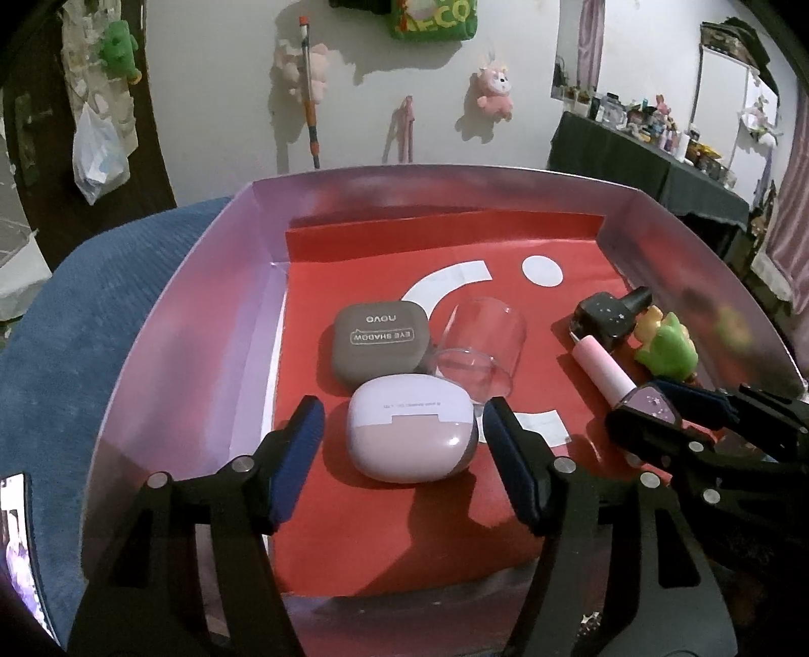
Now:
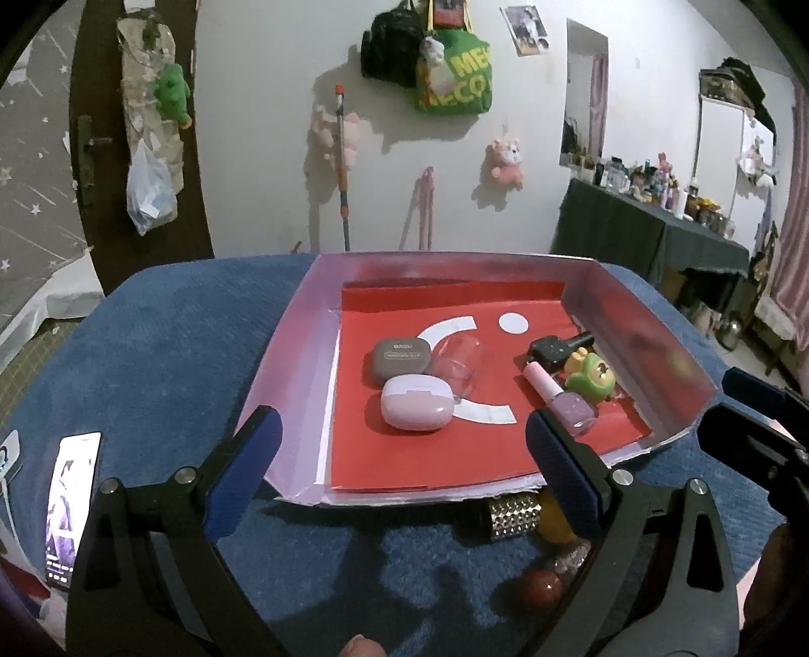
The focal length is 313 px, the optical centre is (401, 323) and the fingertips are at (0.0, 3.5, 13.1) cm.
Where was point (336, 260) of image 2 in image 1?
[278, 186]
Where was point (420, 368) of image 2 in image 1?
[413, 359]
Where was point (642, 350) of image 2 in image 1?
[693, 311]
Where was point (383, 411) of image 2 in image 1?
[351, 453]
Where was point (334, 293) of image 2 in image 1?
[277, 236]
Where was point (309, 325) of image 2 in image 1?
[240, 287]
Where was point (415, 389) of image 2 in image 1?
[408, 412]
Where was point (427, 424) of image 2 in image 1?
[432, 470]
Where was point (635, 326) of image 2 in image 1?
[688, 278]
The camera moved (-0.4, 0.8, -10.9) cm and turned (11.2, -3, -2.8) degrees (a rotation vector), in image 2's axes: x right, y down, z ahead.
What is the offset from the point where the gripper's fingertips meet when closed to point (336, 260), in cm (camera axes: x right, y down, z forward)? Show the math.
Match in image 1: (278, 186)
Lens distortion: too large to triangulate
Estimated depth ≈ 30.7 cm
Right of the camera ≈ -6.5 cm
Down from the camera ≈ -6.4 cm
Offset = (right, down, depth) − fingertips = (-6.5, -6.4, 30.7) − (0.0, 3.5, 13.1) = (-6.5, -9.9, 17.6) cm
Between the fingers? no
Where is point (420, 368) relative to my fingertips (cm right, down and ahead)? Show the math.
Match in image 1: (413, 359)
Lens distortion: small
Corrected for the turn = (413, 359) rotated by (-11.2, 3, 2.8) degrees = (427, 424)
Parallax in y = 424 − 368 = 56 px
Pixels from centre = 424 − 323 = 101 px
Depth = (focal length × move down − pixels from centre × move ahead) ÷ parallax = (313 × 0.8 − 101 × (-10.9)) ÷ 56 = (250.4 − (-1100.9)) ÷ 56 = 1351.3 ÷ 56 = 24.1 cm
Right of the camera = (x − centre x) × depth ÷ focal length = (420 − 401) × 24.1 ÷ 313 = 1.5 cm
Down from the camera = (y − centre y) × depth ÷ focal length = (368 − 323) × 24.1 ÷ 313 = 3.5 cm
Offset = (right, down, depth) − fingertips = (1.5, 3.5, 24.1) − (0.0, 3.5, 13.1) = (1.5, 0.0, 11.0) cm
Between the fingers? no
